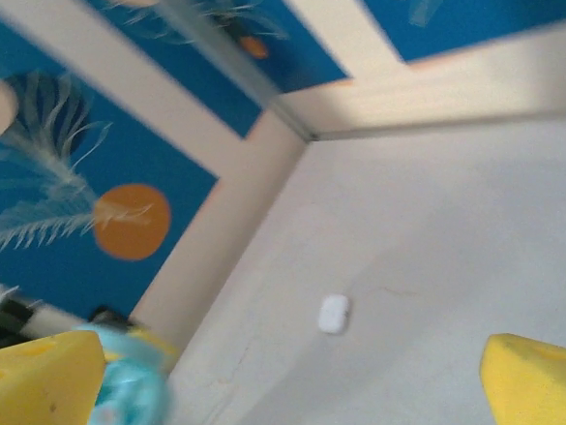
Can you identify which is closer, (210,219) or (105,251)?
(105,251)

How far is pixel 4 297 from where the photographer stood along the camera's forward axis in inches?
9.70

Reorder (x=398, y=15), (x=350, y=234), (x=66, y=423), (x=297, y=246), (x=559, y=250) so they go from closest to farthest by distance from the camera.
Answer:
(x=66, y=423) < (x=559, y=250) < (x=398, y=15) < (x=350, y=234) < (x=297, y=246)

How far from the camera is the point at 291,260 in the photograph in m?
0.746

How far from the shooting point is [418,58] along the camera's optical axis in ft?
1.892

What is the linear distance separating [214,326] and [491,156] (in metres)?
0.617

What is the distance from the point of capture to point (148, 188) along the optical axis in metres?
0.817

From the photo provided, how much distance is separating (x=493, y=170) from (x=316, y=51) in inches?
14.79

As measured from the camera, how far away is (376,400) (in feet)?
1.530

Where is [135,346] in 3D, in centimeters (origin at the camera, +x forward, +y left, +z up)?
(19.1, 7.4, -6.8)

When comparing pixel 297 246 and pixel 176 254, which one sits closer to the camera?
pixel 297 246

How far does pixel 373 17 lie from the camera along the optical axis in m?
0.554

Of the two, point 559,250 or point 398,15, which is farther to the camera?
point 398,15

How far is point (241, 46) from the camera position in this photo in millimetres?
826

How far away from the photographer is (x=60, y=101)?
71.2cm

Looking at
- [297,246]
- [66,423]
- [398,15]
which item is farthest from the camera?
[297,246]

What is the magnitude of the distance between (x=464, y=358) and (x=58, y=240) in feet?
2.382

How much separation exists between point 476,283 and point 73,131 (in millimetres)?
738

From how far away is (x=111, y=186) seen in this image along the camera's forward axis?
77.8 cm

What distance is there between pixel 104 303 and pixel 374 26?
0.736 metres

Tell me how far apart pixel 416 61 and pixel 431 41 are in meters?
0.051

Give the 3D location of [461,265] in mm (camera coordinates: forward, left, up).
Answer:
(486, -230, -69)

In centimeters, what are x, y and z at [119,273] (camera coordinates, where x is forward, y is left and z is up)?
(80.6, 34.8, -13.0)
